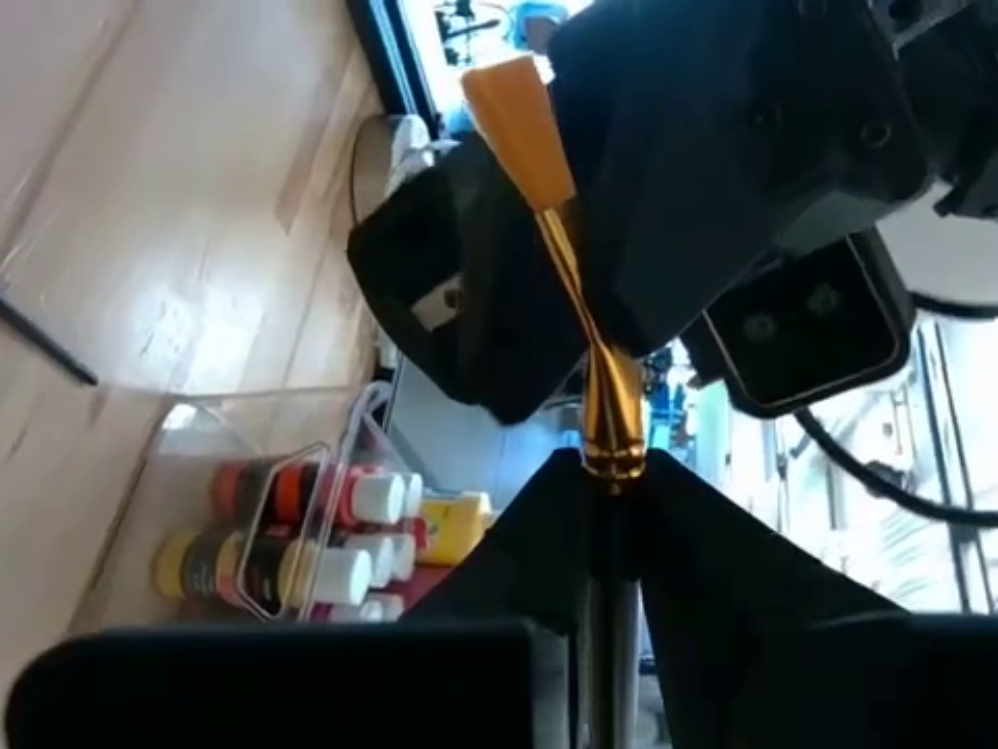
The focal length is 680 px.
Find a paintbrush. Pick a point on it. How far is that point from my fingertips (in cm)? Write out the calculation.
Where the fingertips would meet: at (626, 483), depth ≈ 10.9 cm
Paintbrush: at (506, 90), depth ≈ 8.7 cm
Ahead = object depth - fingertip depth = 8.7 - 10.9 = -2.2 cm
Right of the fingertips ≈ -1.8 cm
Down from the fingertips ≈ -5.4 cm
Total distance = sqrt(ahead^2 + right^2 + down^2) = sqrt((-2.2)^2 + (-1.8)^2 + (-5.4)^2) = 6.1 cm
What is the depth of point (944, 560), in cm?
311.4
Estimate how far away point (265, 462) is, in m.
0.39
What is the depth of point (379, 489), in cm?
37.4
